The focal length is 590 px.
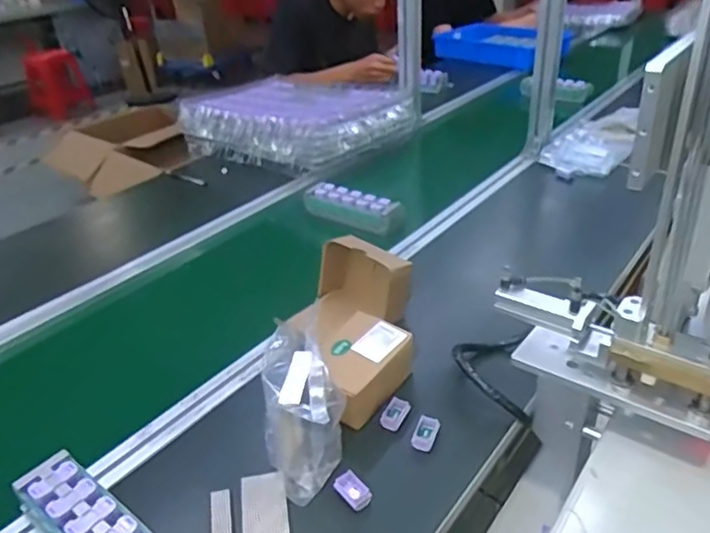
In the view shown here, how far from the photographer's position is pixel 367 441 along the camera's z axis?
0.65 metres

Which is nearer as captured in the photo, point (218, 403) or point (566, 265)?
point (218, 403)

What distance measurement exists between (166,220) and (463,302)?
71.2cm

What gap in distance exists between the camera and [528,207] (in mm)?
1274

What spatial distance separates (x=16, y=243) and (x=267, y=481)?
0.83 m

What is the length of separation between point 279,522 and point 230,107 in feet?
3.38

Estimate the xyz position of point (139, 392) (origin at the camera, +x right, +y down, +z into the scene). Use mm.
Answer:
(-408, 238, 1125)

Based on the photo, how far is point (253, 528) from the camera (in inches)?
21.86

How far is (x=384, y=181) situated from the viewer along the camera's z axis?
149.2 cm

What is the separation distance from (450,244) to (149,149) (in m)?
1.71

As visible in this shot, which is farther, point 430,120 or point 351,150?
point 430,120

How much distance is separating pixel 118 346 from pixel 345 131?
0.60 m

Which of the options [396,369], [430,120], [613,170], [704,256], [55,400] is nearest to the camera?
[704,256]

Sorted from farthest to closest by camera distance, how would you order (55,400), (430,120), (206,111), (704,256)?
1. (430,120)
2. (206,111)
3. (55,400)
4. (704,256)

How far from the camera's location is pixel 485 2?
8.460ft

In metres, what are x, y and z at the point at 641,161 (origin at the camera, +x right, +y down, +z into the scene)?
(0.207, -0.076, 0.429)

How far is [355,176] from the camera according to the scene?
137.6cm

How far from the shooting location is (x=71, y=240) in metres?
1.23

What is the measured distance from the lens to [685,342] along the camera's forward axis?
537mm

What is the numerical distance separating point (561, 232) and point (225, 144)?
786 millimetres

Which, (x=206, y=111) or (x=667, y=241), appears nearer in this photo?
(x=667, y=241)

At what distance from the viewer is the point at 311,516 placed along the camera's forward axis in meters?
0.58

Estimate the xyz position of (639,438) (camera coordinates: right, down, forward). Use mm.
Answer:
(276, 166, 577)
